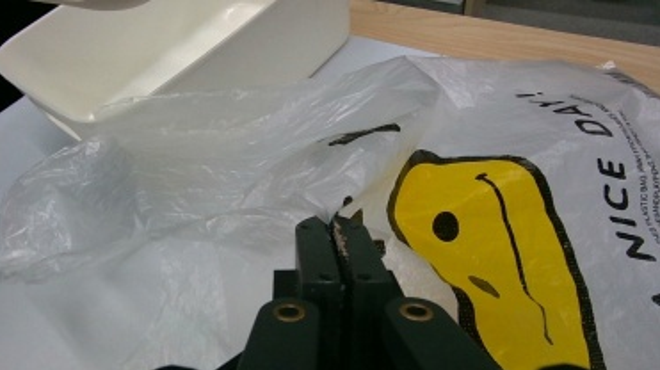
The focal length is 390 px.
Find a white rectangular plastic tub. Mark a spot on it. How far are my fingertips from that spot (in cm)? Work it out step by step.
Where the fingertips would meet: at (319, 243), depth ≈ 11.2 cm
White rectangular plastic tub: at (89, 57), depth ≈ 38.1 cm
Ahead = object depth − fingertip depth = 38.1 − 11.2 = 26.9 cm
Right of the fingertips ≈ -20.7 cm
Down from the fingertips ≈ -16.4 cm
Straight-line distance = √(ahead² + right² + down²) = √(26.9² + (-20.7)² + (-16.4)²) = 37.7 cm
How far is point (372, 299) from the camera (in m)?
0.076
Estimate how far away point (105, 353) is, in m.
0.248
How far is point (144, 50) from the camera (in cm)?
42.0
